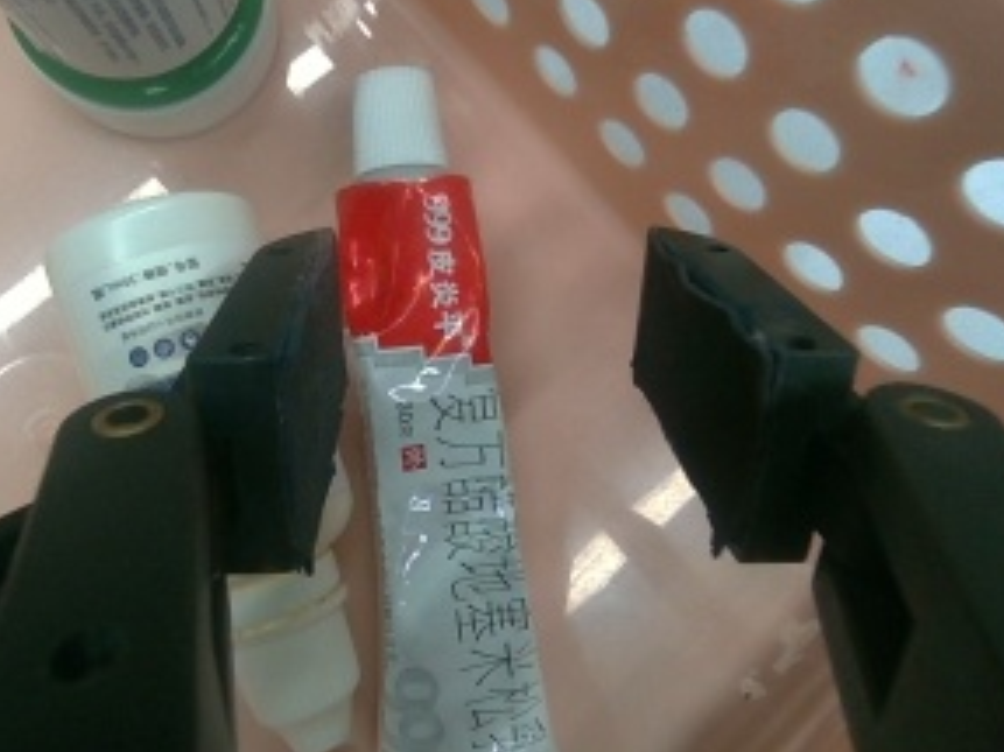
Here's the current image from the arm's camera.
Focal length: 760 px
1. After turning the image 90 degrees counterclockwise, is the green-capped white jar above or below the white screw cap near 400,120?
below
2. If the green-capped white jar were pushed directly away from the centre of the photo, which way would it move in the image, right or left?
left
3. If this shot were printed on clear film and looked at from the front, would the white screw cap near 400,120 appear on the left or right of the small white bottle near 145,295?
right
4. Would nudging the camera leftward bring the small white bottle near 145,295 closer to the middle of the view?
yes
